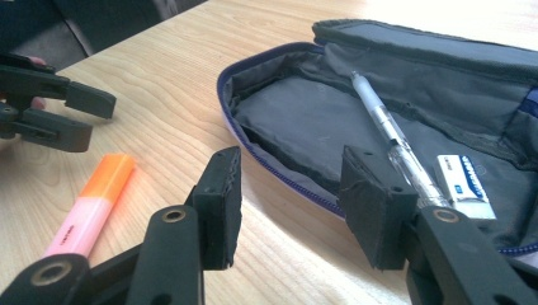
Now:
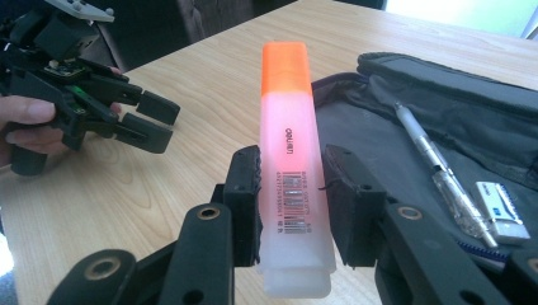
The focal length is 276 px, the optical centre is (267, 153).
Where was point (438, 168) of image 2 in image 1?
[394, 142]
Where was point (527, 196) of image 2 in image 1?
[497, 168]
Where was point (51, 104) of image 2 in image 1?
out of view
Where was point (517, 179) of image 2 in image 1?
[486, 149]
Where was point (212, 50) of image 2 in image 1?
[166, 33]
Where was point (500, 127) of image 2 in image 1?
[467, 90]
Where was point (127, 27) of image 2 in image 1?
[98, 21]
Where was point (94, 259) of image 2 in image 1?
on the gripper
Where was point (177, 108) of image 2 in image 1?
[111, 99]
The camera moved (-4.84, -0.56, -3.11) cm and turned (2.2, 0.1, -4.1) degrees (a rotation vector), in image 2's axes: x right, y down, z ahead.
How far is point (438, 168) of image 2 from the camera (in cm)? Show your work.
Match in image 1: (394, 142)
Lens distortion: small
Without the rotation = (394, 142) rotated by (-2.2, -0.1, 4.1) degrees = (393, 162)
Parallax in x = 393 - 438 = -45 px
Pixels from centre = 393 - 267 = 126 px
Depth = (focal length * move right - pixels from centre * move ahead) / parallax = (276 * (-4.84) - 126 * (-3.11)) / (-45) = (-1335.84 - (-391.86)) / (-45) = -943.98 / (-45) = 21.0 cm
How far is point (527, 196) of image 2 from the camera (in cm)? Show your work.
Match in image 1: (497, 168)
Lens distortion: small
Without the rotation = (497, 168) rotated by (-2.2, -0.1, 4.1) degrees = (495, 195)
Parallax in x = 495 - 527 = -32 px
Pixels from centre = 495 - 267 = 228 px
Depth = (focal length * move right - pixels from centre * move ahead) / parallax = (276 * (-4.84) - 228 * (-3.11)) / (-32) = (-1335.84 - (-709.08)) / (-32) = -626.76 / (-32) = 19.6 cm
